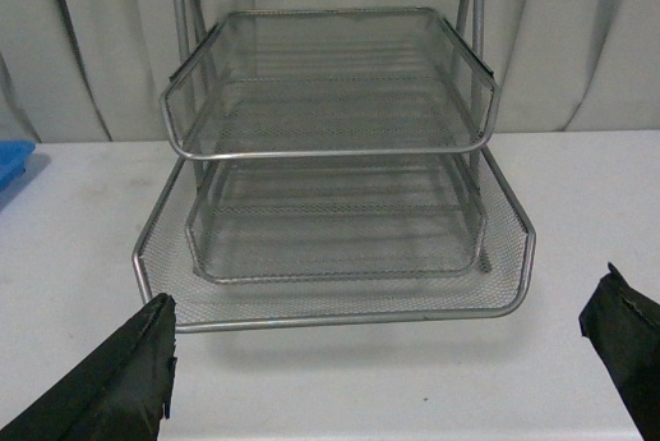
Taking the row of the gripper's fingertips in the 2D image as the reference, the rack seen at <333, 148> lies above it.
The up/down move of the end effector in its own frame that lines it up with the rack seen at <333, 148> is 0.103 metres down.
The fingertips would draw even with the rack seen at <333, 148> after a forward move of 0.272 metres.
